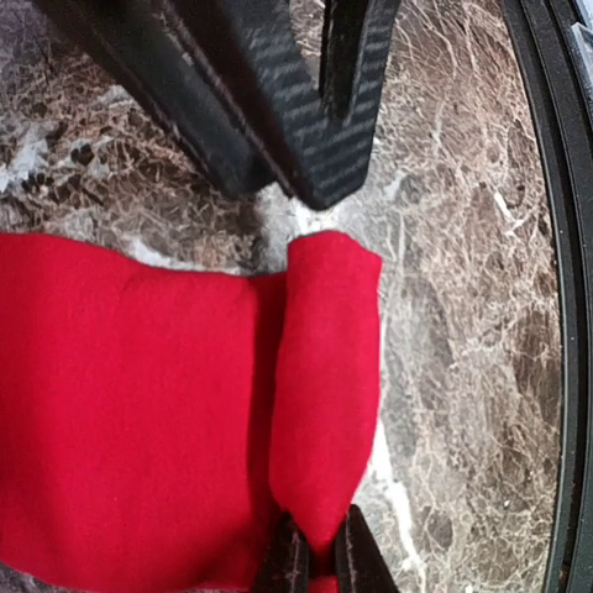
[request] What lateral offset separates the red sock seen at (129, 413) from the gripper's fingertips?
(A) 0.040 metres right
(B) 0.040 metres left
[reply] B
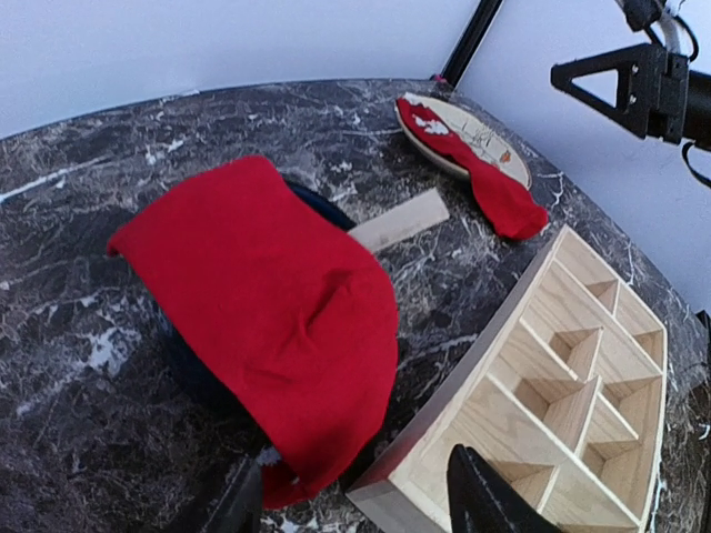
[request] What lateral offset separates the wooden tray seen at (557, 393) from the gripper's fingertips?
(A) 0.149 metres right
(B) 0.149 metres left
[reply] A
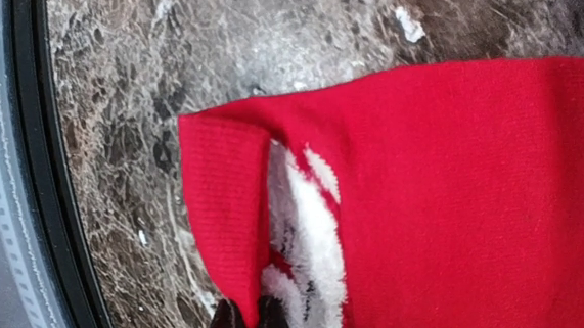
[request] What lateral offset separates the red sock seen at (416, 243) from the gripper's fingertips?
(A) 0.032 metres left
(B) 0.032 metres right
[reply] B
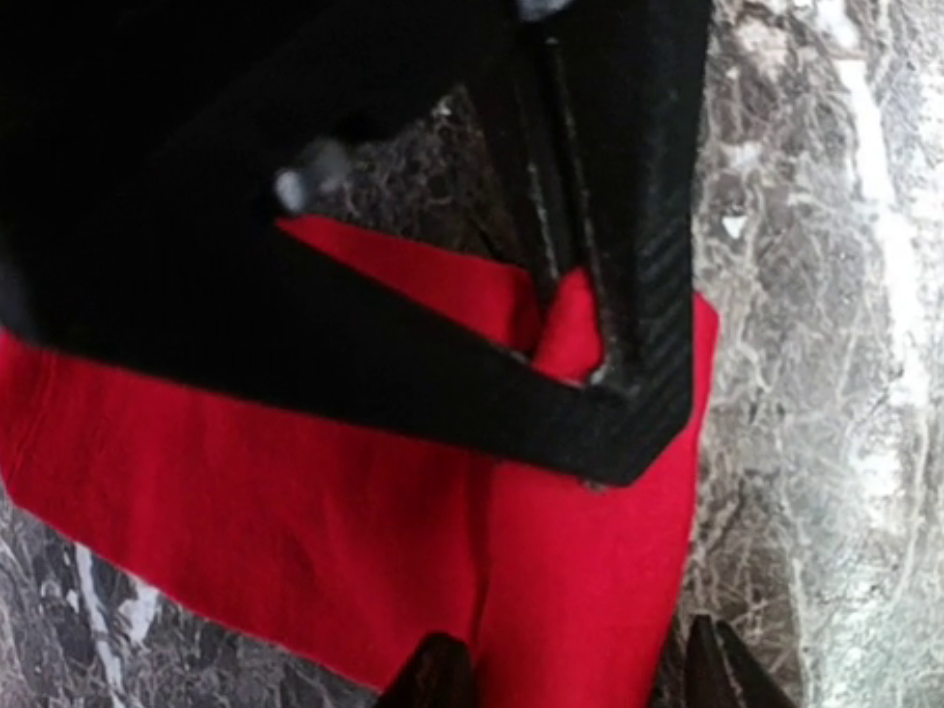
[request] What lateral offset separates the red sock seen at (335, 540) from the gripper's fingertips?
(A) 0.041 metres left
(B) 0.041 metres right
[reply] A
